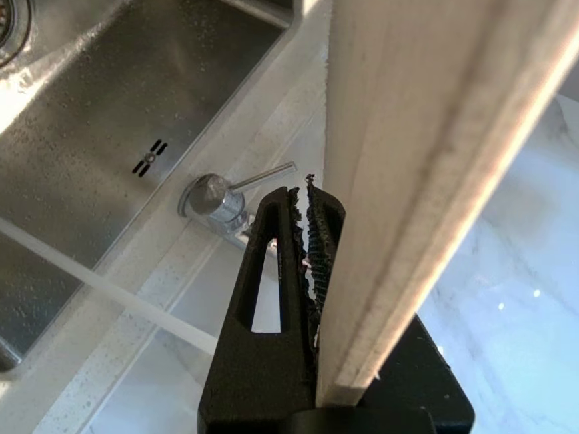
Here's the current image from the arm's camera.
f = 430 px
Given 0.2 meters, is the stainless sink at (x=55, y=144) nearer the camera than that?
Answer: Nope
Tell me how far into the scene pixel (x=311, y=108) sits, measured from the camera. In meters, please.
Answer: Around 0.669 meters
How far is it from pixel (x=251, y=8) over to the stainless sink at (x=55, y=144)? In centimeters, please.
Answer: Around 34.9 centimeters
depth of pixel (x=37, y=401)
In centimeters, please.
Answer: Around 47.5 centimeters
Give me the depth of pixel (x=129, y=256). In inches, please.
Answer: Around 20.3 inches
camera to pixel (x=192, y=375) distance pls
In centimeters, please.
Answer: Around 53.6 centimeters
